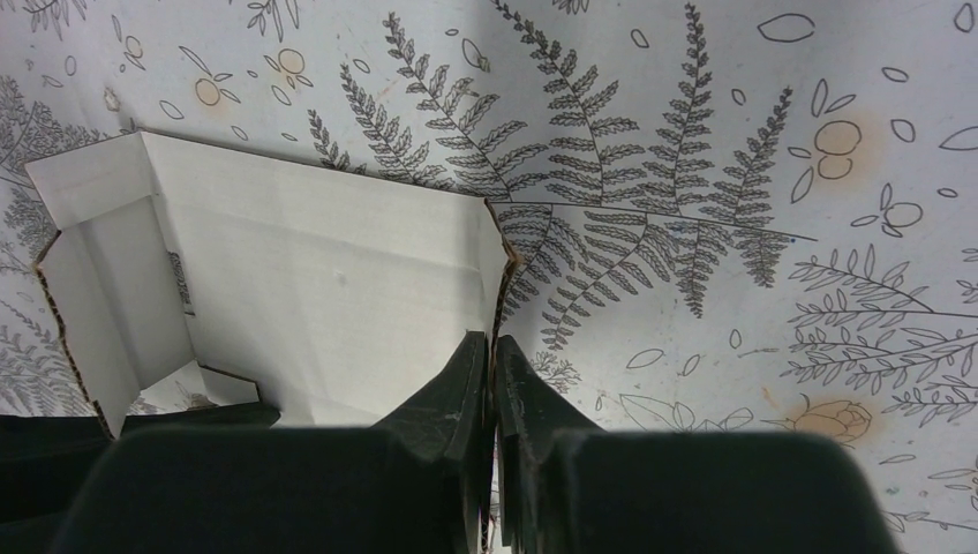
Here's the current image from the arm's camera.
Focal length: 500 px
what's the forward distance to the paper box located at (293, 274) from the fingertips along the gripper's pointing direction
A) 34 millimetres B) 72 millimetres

A)

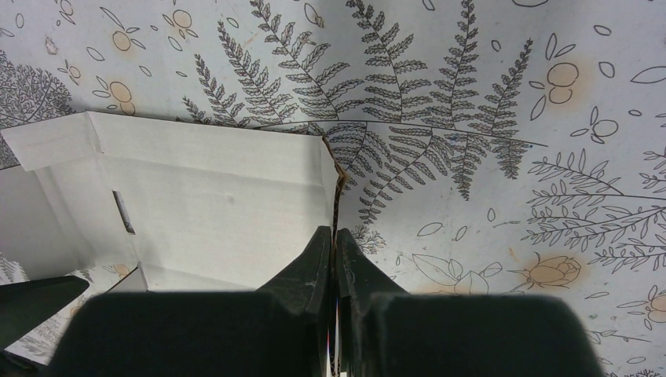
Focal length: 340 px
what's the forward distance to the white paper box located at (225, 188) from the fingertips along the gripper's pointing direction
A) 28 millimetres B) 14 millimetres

A)

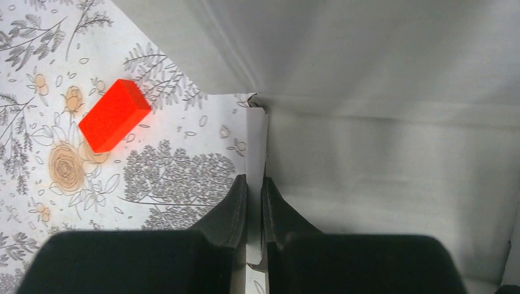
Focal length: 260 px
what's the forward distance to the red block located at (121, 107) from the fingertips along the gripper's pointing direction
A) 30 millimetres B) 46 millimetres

B)

